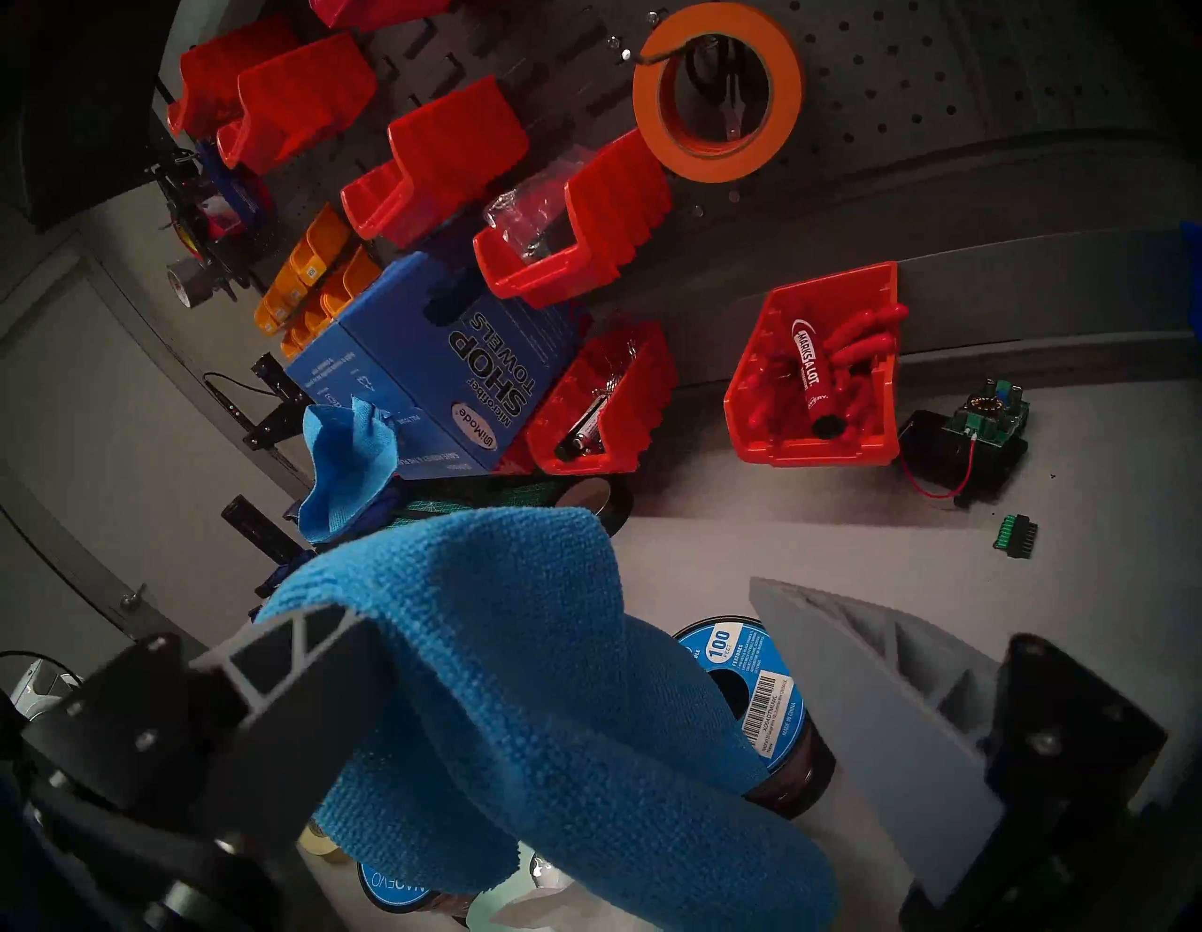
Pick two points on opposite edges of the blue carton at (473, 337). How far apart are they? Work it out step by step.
Real size ≈ 18.1 cm
Opposite edges: (393, 262), (539, 400)
Apparent size = √((539 − 393)² + (400 − 262)²) = 201 px
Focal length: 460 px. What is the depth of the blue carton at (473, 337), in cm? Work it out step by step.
Depth = focal length × real size / apparent size = 460 × 18.1 / 201 = 41.4 cm
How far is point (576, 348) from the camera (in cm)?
51.3
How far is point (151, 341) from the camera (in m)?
1.786
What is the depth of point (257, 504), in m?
2.134
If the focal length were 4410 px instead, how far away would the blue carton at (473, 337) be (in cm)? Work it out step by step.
Depth = focal length × real size / apparent size = 4410 × 18.1 / 201 = 397.1 cm
